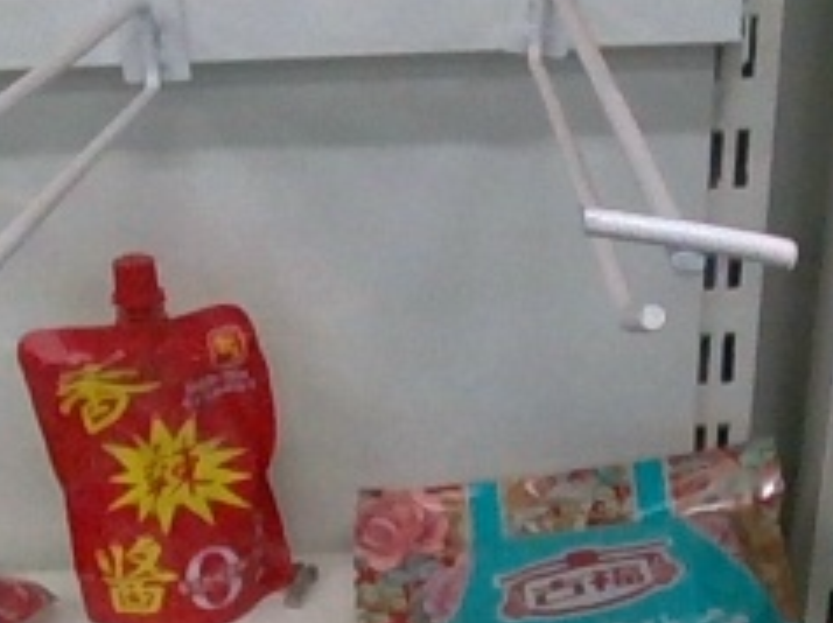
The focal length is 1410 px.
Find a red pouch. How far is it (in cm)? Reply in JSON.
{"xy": [155, 404], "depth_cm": 59.0}
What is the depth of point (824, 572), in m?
0.735
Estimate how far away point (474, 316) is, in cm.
64.0
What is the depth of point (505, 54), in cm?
57.7
